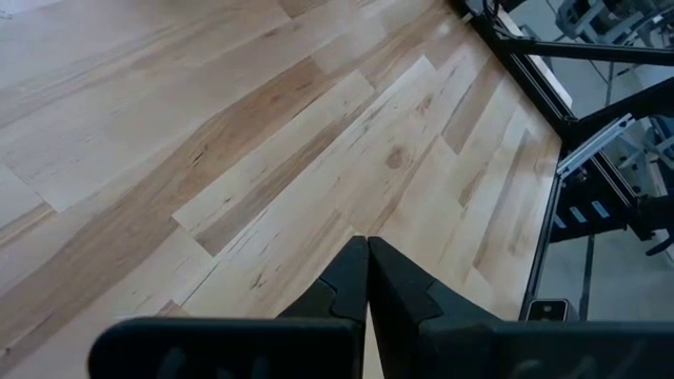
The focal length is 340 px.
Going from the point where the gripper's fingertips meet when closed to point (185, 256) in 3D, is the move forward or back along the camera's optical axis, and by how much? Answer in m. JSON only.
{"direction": "forward", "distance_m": 0.137}

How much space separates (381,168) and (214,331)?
0.35 m

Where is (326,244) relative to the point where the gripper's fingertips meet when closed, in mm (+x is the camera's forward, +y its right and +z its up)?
(203, -21, -29)

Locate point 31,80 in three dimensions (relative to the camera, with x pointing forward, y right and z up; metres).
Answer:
(0.232, -0.212, 0.077)

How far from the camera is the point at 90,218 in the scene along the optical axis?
224 mm

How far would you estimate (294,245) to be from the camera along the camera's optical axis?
0.29 metres

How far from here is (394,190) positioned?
0.38 metres

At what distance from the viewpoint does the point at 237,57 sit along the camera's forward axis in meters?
0.33

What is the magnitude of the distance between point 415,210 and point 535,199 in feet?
0.90

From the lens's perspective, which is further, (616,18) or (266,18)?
(616,18)

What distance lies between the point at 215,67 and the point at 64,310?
22.2 centimetres

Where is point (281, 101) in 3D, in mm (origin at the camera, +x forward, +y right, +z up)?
(340, -57, 91)

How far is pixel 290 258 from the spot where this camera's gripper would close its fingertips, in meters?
0.19

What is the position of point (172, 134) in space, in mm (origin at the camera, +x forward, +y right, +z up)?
(271, -133, 47)

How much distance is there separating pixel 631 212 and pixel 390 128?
2.003 ft

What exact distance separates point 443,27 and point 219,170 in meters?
0.48

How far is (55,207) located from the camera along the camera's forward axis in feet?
0.71

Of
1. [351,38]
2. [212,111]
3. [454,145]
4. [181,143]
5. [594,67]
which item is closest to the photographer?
[181,143]

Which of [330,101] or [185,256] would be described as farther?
[330,101]

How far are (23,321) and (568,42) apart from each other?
0.77m

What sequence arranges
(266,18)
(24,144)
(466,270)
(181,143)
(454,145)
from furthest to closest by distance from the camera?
1. (454,145)
2. (466,270)
3. (266,18)
4. (181,143)
5. (24,144)

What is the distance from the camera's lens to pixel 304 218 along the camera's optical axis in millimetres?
309

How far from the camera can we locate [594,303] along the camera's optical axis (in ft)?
6.64

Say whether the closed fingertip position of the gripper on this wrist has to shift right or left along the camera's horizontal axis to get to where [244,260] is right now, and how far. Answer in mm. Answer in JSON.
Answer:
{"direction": "left", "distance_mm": 84}

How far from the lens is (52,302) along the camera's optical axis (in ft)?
0.66

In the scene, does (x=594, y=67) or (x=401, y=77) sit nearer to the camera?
(x=401, y=77)

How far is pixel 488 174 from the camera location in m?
0.49
